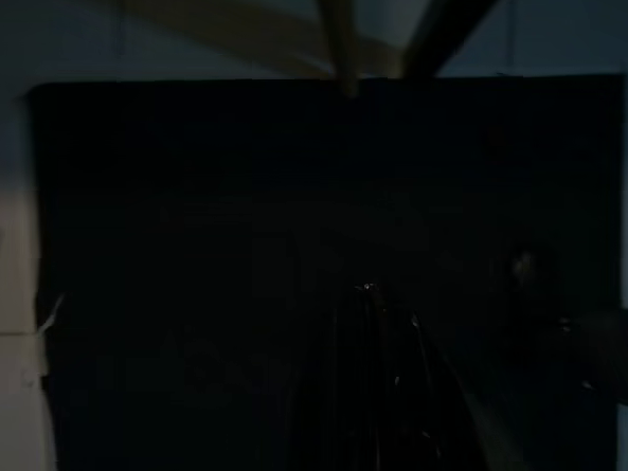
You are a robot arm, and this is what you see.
Q: Depth to the spot at (240,380), please. Roughly is fine. Don't use digits.
A: Sixty-seven centimetres.
Q: Depth to the spot at (7,445), please. Roughly is fine. Don't use digits.
A: Sixty-eight centimetres.
Q: Depth to the spot at (55,40), please. Roughly is fine. Don't use digits.
A: Sixty-five centimetres.
Q: Depth to the spot at (584,206), please. Roughly is fine. Don't use digits.
A: Sixty-five centimetres.
Q: Depth to the spot at (282,222), please. Roughly is fine. Don't use digits.
A: Sixty-five centimetres.
Q: Depth to the spot at (198,249), please. Roughly is fine. Don't use digits.
A: Sixty-six centimetres.
